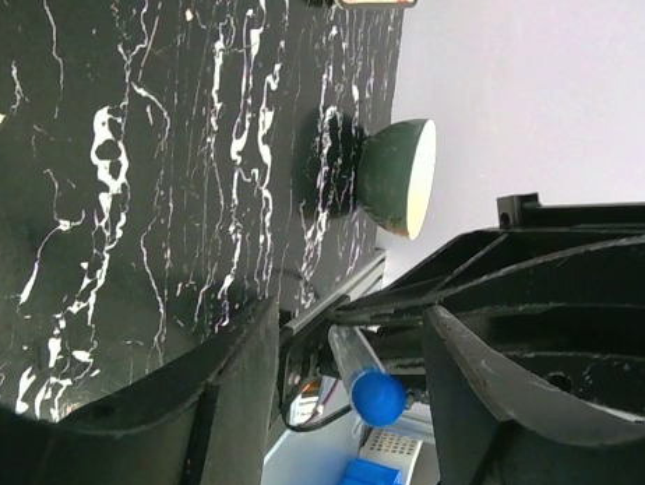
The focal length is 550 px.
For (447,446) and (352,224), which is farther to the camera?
(352,224)

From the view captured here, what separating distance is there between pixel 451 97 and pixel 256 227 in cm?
49.6

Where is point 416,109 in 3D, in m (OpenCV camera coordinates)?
(0.147, -0.206, 0.838)

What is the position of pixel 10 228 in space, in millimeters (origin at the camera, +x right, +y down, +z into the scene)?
(-129, -6, 233)

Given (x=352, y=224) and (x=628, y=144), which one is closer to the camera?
(x=352, y=224)

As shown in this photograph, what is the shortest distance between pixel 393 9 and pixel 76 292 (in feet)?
1.89

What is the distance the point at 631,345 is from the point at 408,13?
70.9 cm

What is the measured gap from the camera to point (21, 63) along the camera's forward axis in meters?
0.22

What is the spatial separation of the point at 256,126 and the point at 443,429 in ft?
1.09

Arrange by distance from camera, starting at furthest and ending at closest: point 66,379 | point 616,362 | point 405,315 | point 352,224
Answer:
1. point 352,224
2. point 66,379
3. point 405,315
4. point 616,362

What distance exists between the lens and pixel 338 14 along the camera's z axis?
52.9cm

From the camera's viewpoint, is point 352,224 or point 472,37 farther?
point 472,37

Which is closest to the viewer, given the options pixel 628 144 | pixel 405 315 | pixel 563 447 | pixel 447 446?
pixel 563 447

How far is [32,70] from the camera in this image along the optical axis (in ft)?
0.75

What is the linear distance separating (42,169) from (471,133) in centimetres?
69.1

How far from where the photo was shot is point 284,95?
449 millimetres

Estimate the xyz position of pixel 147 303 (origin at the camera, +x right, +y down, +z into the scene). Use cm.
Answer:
(-10.3, 3.6, 32.9)

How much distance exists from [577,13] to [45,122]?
2.443ft

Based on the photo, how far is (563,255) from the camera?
0.565 ft

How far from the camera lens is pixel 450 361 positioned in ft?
0.35

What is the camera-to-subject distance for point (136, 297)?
318mm

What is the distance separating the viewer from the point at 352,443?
3.040 feet

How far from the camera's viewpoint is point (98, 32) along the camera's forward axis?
0.26m
